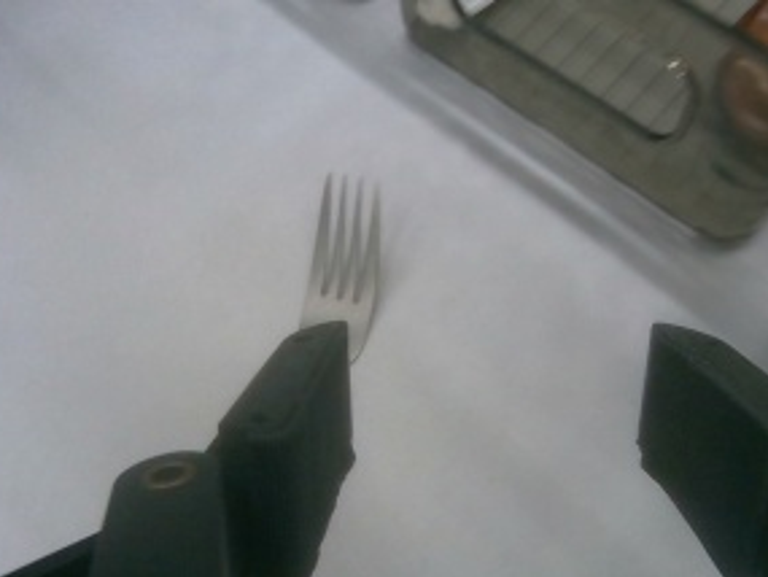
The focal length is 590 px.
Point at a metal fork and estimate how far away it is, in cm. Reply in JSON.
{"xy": [346, 265], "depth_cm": 20.4}
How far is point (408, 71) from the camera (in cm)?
22.6
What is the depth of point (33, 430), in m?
0.197
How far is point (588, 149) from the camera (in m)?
0.198
